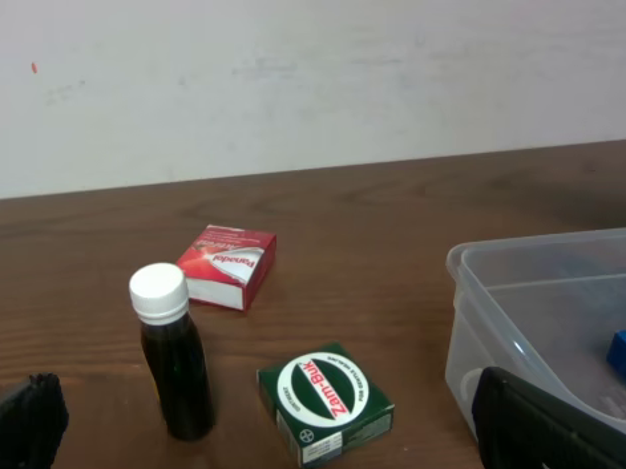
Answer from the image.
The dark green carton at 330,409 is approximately 2.4 inches in width.
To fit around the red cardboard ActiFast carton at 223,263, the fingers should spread 2.9 inches.
